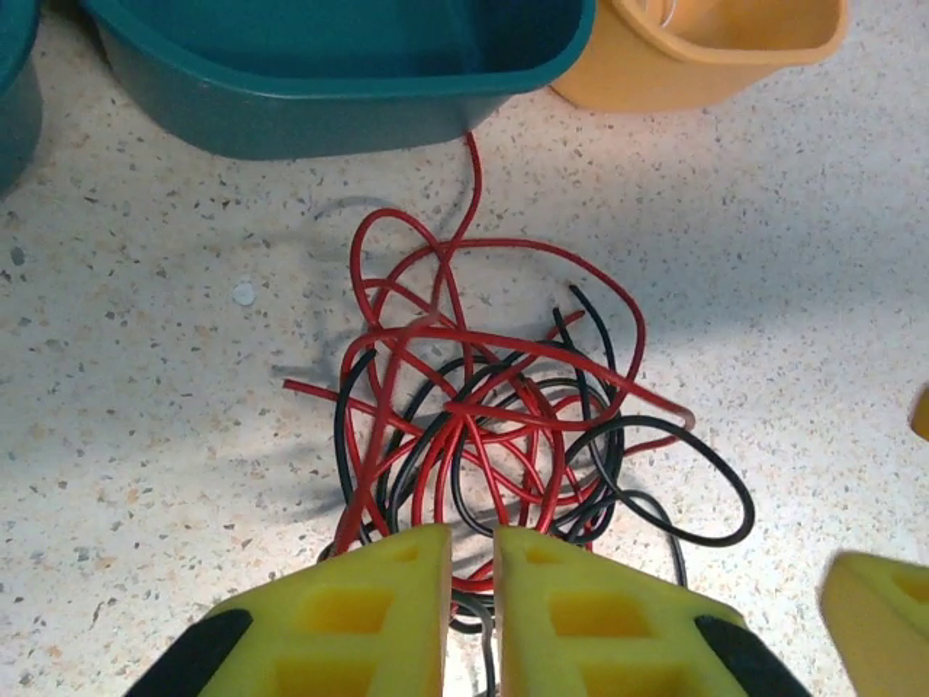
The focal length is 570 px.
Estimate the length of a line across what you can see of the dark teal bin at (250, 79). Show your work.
True span ≈ 13.1 cm
Edge pixels: (119, 79), (553, 79)
Apparent span = 553 − 119 = 434 px
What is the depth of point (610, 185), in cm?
27.3
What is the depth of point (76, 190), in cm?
17.5
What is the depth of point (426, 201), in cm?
22.8
